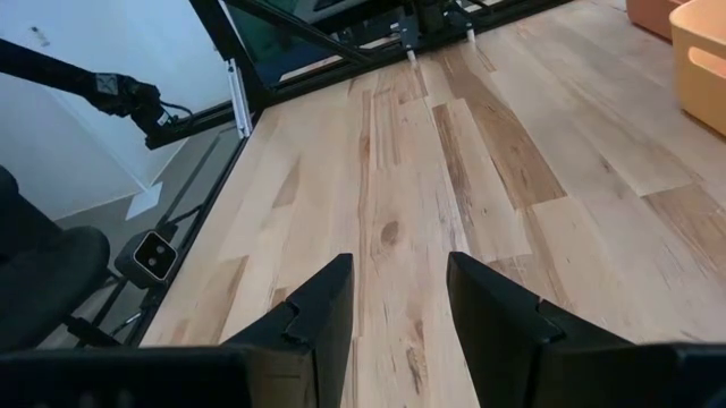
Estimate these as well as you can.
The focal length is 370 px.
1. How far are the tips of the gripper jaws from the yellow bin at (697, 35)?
31.4 cm
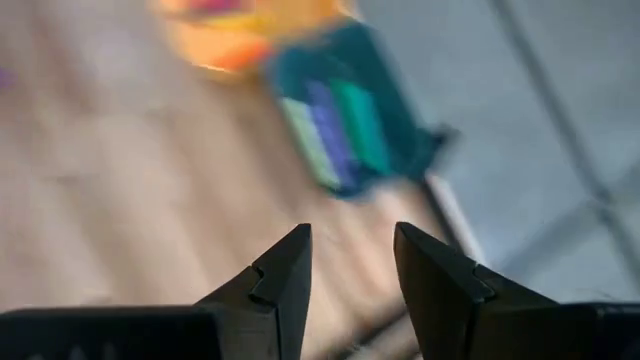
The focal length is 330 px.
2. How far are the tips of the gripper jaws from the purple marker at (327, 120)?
34.3 cm
